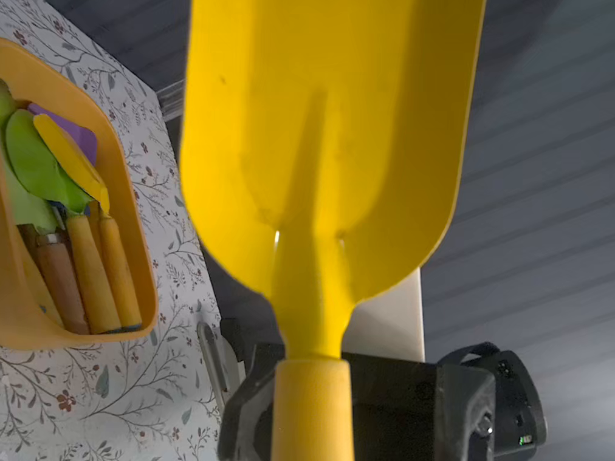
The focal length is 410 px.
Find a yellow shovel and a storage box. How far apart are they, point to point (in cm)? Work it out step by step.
Yellow shovel: pixel (338, 9), depth ≈ 11.2 cm
Storage box: pixel (11, 317), depth ≈ 28.5 cm
Offset across the image ≈ 23.5 cm
Depth offset = 28.5 - 11.2 = 17.3 cm
Total distance = √(offset across the image² + depth offset²) = √(23.5² + 17.3²) = 29.2 cm
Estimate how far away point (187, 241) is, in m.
0.68
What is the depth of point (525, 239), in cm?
68.1
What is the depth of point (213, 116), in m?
0.10
